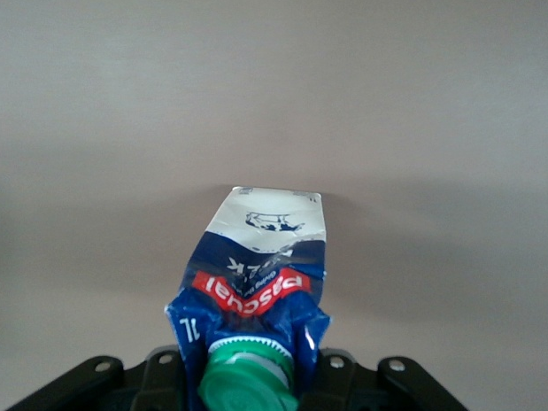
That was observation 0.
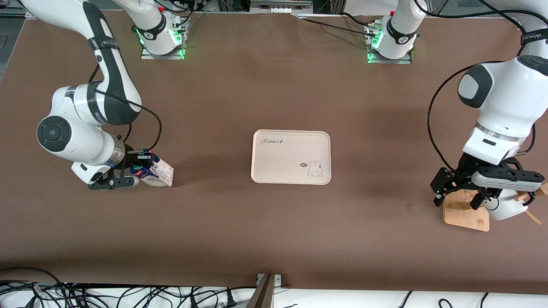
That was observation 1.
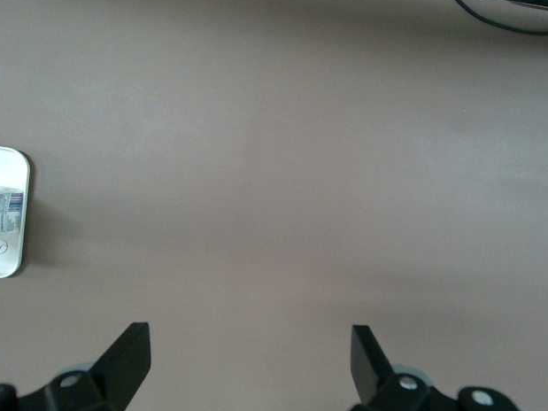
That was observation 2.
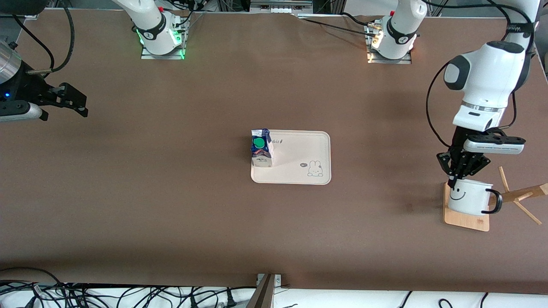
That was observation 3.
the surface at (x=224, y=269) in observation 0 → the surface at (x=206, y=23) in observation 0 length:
24.0 centimeters
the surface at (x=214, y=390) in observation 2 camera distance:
61.2 centimeters
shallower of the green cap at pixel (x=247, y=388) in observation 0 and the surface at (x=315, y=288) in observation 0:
The green cap at pixel (x=247, y=388) in observation 0
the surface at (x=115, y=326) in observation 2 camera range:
60.2 centimeters
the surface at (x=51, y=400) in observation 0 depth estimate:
9.6 centimeters
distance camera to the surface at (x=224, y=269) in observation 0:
14.8 centimeters
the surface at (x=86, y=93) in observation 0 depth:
31.6 centimeters
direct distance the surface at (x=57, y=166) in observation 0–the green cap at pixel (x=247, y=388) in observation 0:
32.3 centimeters
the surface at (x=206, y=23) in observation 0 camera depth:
29.6 centimeters
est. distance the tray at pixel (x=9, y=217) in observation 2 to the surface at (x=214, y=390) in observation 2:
45.6 centimeters
